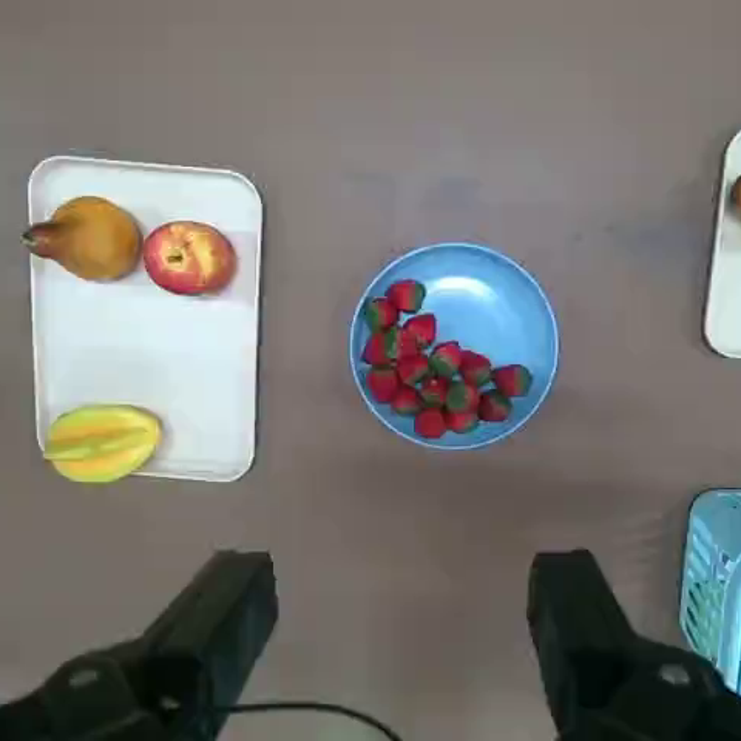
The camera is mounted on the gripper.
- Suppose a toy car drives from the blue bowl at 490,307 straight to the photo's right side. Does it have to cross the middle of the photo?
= no
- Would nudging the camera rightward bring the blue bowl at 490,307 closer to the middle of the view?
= yes
